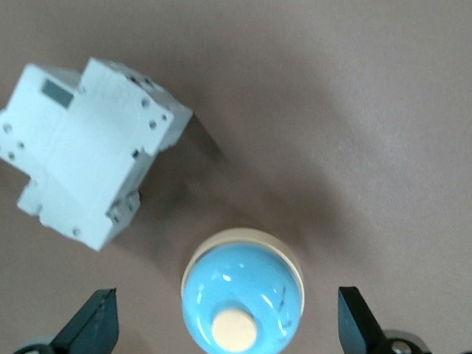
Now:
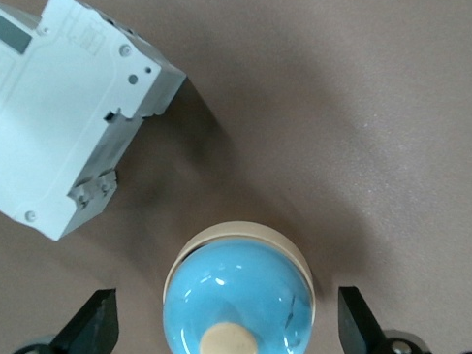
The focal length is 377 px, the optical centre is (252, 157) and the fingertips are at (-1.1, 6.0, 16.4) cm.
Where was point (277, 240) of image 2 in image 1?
[272, 242]
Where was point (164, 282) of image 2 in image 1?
[181, 279]
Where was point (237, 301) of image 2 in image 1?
[240, 293]
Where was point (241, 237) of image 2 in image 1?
[243, 241]
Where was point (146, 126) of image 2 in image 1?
[161, 154]
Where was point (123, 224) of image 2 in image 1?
[146, 232]
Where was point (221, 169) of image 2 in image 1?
[224, 183]
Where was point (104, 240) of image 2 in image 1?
[132, 245]
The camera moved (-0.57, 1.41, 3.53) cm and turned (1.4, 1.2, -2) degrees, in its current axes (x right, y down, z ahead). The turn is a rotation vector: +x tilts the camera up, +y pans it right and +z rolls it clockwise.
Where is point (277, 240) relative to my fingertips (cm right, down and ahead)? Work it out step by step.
Same point in image 1: (272, 242)
Lens distortion: small
Corrected for the turn = (272, 242) rotated by (-1.4, -1.2, 2) degrees = (261, 252)
Parallax in x = 261 - 277 = -16 px
Pixels from centre = 261 - 252 = 9 px
Depth = (focal length * move right - pixels from centre * move ahead) / parallax = (377 * (-0.57) - 9 * 3.53) / (-16) = (-214.89 - 31.77) / (-16) = -246.66 / (-16) = 15.4 cm
Right of the camera = (x - centre x) * depth / focal length = (277 - 252) * 15.4 / 377 = 1.0 cm
Down from the camera = (y - centre y) * depth / focal length = (240 - 157) * 15.4 / 377 = 3.4 cm
Offset = (right, down, depth) - fingertips = (1.0, 3.4, 15.4) - (-1.1, 6.0, 16.4) = (2.1, -2.6, -1.0) cm
Is that point where the fingertips would close? no
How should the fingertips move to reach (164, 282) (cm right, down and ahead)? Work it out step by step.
Same point in image 1: (181, 279)
Lens distortion: small
Corrected for the turn = (181, 279) rotated by (-1.4, -1.2, 2) degrees = (168, 287)
Parallax in y = 287 - 282 = 5 px, too small to triangulate
Depth: about 16.8 cm
Right of the camera = (x - centre x) * depth / focal length = (164 - 252) * 16.8 / 377 = -3.9 cm
Down from the camera = (y - centre y) * depth / focal length = (282 - 157) * 16.8 / 377 = 5.6 cm
Offset = (right, down, depth) - fingertips = (-3.9, 5.6, 16.8) - (-1.1, 6.0, 16.4) = (-2.8, -0.4, 0.4) cm
Is that point where the fingertips would close? maybe
